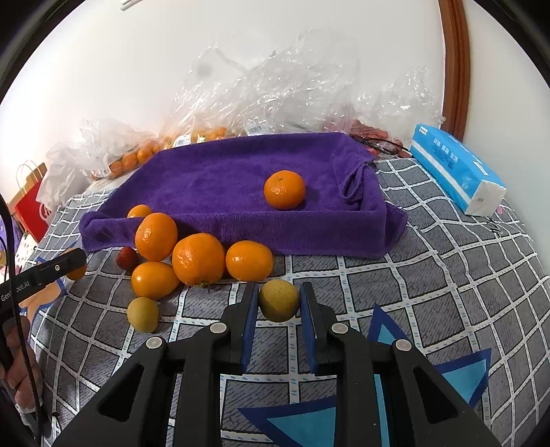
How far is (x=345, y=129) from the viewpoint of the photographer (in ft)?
1.004

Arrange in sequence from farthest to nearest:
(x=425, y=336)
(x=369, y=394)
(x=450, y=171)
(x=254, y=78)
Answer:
1. (x=254, y=78)
2. (x=450, y=171)
3. (x=425, y=336)
4. (x=369, y=394)

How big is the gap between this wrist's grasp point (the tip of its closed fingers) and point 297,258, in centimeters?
4.8

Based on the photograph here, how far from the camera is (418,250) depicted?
154 millimetres

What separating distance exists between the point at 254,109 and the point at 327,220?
11.23 inches

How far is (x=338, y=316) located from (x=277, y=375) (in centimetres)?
5.6

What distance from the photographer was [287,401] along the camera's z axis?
0.297ft

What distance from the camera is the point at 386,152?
0.967 feet

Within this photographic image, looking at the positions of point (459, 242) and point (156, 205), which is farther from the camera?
point (156, 205)

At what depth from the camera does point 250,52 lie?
1.078 ft

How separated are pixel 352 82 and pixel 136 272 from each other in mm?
357

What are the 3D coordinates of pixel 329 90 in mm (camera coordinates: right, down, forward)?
(78, -219, 263)

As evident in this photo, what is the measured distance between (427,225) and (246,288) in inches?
7.48

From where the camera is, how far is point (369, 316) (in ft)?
0.417

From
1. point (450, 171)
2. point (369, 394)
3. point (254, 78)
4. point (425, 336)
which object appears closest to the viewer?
point (369, 394)

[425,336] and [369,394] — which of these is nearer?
[369,394]

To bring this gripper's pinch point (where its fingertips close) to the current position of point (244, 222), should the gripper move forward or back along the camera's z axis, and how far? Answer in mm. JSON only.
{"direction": "forward", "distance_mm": 33}

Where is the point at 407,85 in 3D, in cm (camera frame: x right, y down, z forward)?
(25.6, -29.5, 28.6)

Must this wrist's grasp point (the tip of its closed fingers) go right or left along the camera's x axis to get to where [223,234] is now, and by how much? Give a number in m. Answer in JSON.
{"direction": "left", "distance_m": 0.046}

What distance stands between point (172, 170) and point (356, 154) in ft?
0.933

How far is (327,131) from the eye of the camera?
320 millimetres

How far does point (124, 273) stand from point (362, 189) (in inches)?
10.05

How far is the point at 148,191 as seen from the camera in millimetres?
276

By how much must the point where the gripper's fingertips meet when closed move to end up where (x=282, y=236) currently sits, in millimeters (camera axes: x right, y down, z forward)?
(1, -35, 36)

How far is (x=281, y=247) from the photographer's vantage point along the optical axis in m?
0.170

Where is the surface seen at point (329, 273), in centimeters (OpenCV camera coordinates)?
(3.9, 3.1, 15.9)

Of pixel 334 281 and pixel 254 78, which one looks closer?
pixel 334 281
